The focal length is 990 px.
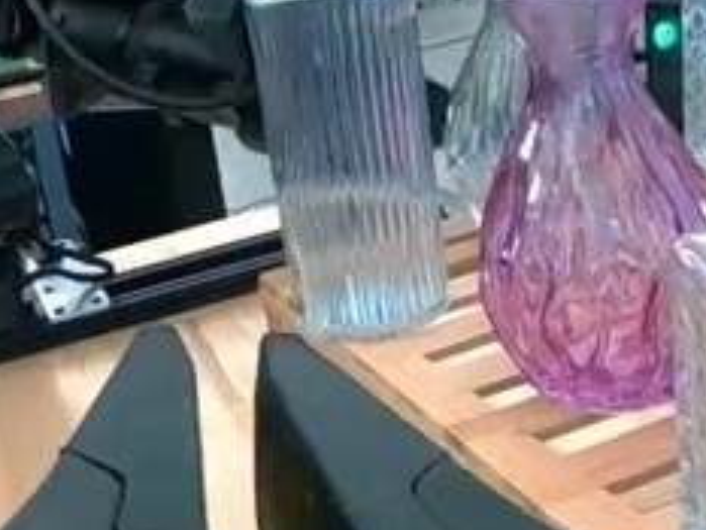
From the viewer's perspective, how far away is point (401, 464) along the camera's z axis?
0.254ft

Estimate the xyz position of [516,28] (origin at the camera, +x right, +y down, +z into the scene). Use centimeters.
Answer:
(3.9, -6.0, 26.0)

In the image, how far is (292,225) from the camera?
0.328 meters

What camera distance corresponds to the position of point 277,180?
1.072 feet

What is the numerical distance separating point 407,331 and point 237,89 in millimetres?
132

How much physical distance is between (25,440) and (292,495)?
577 millimetres

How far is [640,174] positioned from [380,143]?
3.13 inches

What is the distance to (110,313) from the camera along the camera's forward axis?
761 millimetres

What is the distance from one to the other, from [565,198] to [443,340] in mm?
74

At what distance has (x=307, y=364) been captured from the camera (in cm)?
9.7

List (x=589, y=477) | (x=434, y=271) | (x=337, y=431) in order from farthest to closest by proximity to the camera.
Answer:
(x=434, y=271) → (x=589, y=477) → (x=337, y=431)

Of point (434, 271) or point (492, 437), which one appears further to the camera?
point (434, 271)

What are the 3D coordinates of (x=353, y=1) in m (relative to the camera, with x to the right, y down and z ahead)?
(-0.001, -0.078, 0.296)

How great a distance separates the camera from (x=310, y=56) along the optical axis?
0.302 m

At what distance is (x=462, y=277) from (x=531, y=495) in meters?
0.125

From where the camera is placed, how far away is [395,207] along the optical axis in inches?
12.61

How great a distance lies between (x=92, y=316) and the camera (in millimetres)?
756

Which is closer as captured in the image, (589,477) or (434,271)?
(589,477)

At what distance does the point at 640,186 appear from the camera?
265mm

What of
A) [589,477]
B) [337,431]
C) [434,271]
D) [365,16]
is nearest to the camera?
[337,431]

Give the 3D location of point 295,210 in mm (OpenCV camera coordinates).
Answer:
(-20, -18, 325)
